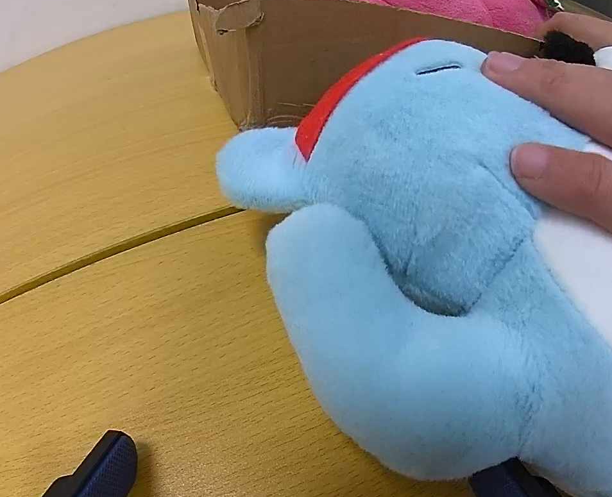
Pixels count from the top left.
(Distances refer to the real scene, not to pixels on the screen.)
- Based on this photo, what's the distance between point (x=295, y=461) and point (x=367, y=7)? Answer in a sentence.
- The direct distance between point (x=295, y=461) and point (x=367, y=7) works out to 18.5 cm.
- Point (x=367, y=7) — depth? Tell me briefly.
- Point (x=367, y=7) lies at roughly 15.8 cm from the camera.
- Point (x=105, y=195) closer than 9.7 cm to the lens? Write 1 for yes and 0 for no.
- 0
